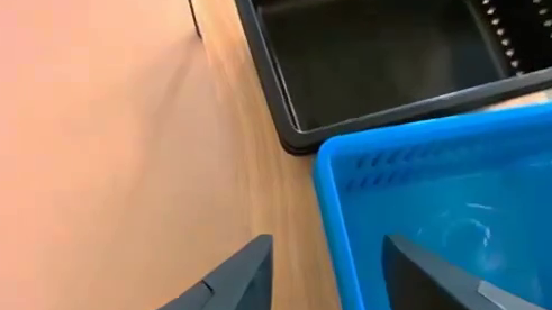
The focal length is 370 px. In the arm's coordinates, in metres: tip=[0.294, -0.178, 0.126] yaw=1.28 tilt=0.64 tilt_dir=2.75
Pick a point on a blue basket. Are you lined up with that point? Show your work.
Blue basket: pixel (521, 189)
Where the gripper would land if lowered straight down: (309, 276)
Error right in the picture ≈ 0.126 m
Error up in the picture ≈ 0.051 m
Picture right, in the arm's axes = (cos(yaw), sin(yaw)) = (cos(1.28), sin(1.28)) = (0.287, 0.958)
Picture up, in the arm's axes = (-sin(yaw), cos(yaw)) = (-0.958, 0.287)
Move = error right × picture right + error up × picture up = 0.126 × (0.287, 0.958) + 0.051 × (-0.958, 0.287) = (-0.013, 0.135) m
Target = tip + move = (0.294, -0.178) + (-0.013, 0.135) = (0.281, -0.043) m
Distance to move = √((-0.013)² + 0.135²) = 0.136 m
Lined up (within 0.02 m)? 0.136 ≥ 0.02, so no
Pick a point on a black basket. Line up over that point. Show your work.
Black basket: pixel (376, 58)
Where the gripper would land if lowered straight down: (309, 276)
Error right in the picture ≈ 0.043 m
Error up in the picture ≈ 0.138 m
Picture right, in the arm's axes = (cos(yaw), sin(yaw)) = (cos(1.28), sin(1.28)) = (0.287, 0.958)
Picture up, in the arm's axes = (-sin(yaw), cos(yaw)) = (-0.958, 0.287)
Move = error right × picture right + error up × picture up = 0.043 × (0.287, 0.958) + 0.138 × (-0.958, 0.287) = (-0.120, 0.081) m
Target = tip + move = (0.294, -0.178) + (-0.120, 0.081) = (0.174, -0.097) m
Distance to move = √((-0.120)² + 0.081²) = 0.145 m
Already lined up (within 0.02 m)? 0.145 ≥ 0.02, so no
